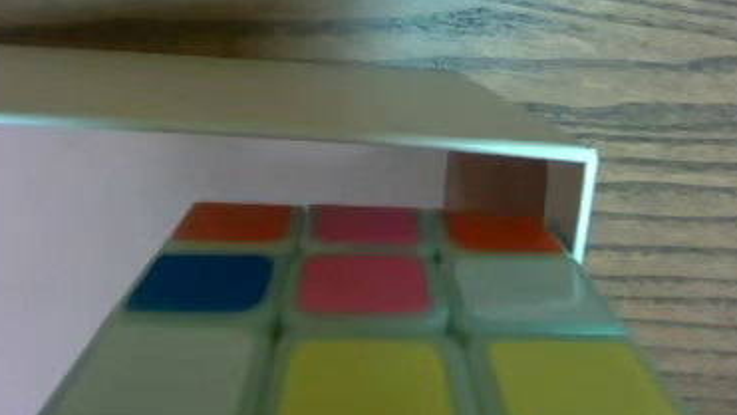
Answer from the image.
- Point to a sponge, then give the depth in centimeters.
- This photo doesn't show any sponge.
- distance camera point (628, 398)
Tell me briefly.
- The depth of point (628, 398) is 6.4 cm.
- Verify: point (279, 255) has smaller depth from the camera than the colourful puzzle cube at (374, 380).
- No
